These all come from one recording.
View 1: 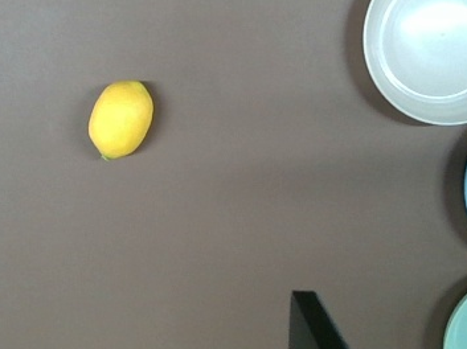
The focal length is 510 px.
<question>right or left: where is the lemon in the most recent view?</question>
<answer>left</answer>
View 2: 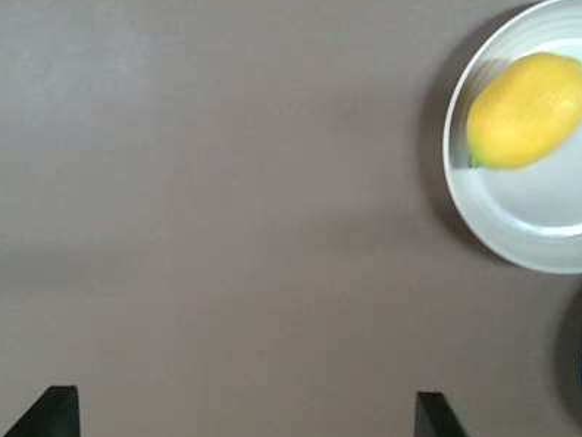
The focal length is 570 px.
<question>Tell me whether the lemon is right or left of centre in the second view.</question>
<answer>right</answer>
